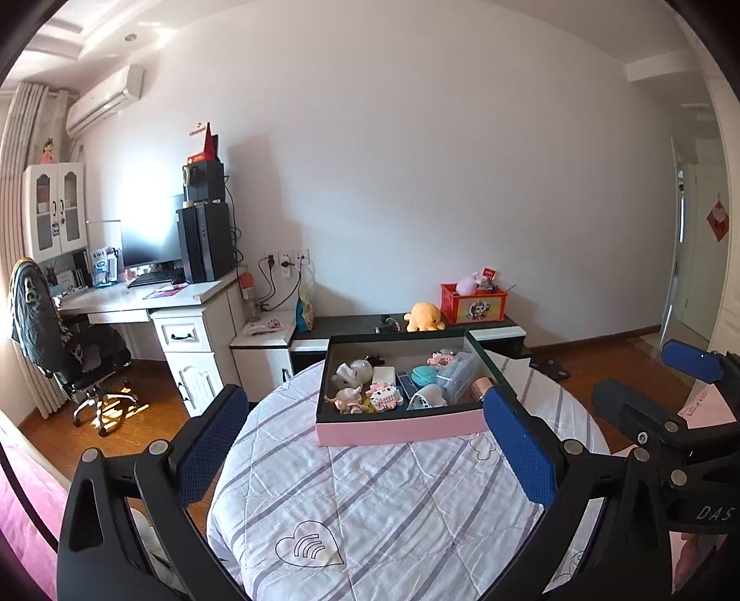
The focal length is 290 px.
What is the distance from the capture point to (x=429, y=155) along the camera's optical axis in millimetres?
1360

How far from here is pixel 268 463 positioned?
313mm

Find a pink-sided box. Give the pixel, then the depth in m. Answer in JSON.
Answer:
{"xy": [398, 428], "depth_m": 0.342}

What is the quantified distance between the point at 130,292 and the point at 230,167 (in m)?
0.89

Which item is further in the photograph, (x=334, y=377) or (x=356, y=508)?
(x=334, y=377)

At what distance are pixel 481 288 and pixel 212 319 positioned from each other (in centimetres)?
135.7

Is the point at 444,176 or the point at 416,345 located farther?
the point at 444,176

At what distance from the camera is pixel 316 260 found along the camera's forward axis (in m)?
1.51

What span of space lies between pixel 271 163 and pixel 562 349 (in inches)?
91.62

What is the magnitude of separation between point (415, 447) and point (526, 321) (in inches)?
66.33

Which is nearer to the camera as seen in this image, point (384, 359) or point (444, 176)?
point (384, 359)

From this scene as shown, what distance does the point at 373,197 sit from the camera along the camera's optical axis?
1422 millimetres

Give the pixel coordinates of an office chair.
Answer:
(60, 352)

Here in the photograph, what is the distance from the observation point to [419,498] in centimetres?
26.3

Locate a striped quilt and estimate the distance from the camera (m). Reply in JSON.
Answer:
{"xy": [384, 499], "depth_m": 0.265}

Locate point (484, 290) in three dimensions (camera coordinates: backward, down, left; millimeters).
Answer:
(-1453, -77, -658)

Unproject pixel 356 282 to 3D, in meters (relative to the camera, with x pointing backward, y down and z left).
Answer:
(-1.556, -0.120, 0.036)

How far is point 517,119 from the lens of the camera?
4.194 feet

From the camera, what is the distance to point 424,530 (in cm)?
22.1

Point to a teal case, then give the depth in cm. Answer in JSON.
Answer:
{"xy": [423, 376], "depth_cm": 45.1}

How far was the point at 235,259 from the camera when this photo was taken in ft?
4.66
